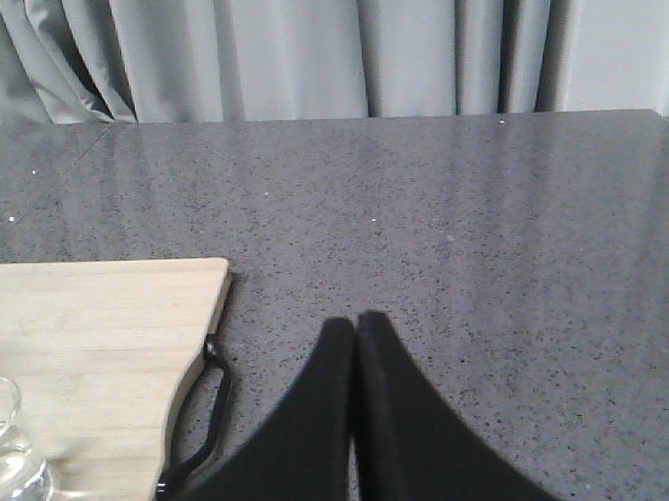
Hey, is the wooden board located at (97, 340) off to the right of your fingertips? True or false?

false

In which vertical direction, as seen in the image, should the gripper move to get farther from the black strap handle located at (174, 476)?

up

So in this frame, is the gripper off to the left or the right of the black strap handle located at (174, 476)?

right

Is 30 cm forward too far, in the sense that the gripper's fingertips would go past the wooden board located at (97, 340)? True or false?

true

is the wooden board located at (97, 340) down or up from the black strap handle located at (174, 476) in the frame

up

